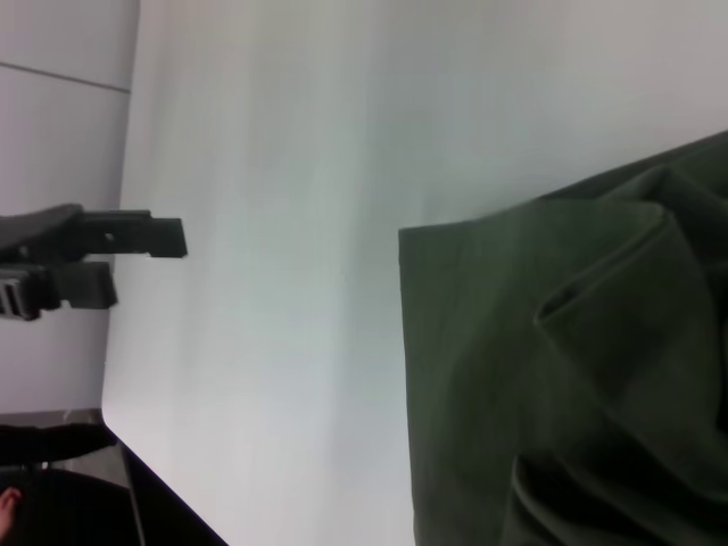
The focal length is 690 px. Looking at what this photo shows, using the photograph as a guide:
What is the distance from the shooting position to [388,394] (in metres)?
0.425

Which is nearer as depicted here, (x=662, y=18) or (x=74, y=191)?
(x=662, y=18)

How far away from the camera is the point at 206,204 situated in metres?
0.661

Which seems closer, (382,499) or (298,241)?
(382,499)

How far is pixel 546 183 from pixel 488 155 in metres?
0.042

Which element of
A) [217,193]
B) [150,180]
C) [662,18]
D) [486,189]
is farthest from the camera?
[150,180]

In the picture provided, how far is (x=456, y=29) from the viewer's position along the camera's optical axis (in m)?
0.399

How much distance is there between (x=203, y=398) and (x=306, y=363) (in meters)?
0.181

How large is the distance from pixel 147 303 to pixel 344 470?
40.2 cm

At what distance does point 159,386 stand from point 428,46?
471mm

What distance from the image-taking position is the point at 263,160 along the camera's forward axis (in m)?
0.574

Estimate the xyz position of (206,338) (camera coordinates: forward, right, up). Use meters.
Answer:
(0.644, -0.153, -0.058)

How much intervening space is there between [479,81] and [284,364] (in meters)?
0.260

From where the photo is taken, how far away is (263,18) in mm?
589

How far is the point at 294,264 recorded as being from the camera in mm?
525

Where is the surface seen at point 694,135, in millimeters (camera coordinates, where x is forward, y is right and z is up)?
(285, 132, 57)

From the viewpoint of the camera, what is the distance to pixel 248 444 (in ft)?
1.844

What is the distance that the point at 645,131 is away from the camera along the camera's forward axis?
0.302 meters

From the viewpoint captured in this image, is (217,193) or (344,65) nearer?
(344,65)

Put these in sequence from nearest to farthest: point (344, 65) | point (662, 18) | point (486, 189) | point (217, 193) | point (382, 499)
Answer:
point (662, 18) → point (486, 189) → point (382, 499) → point (344, 65) → point (217, 193)

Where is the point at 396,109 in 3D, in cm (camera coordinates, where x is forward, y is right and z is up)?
(43.4, 1.6, 10.4)

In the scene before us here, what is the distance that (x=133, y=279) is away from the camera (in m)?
0.810

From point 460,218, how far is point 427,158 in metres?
0.047
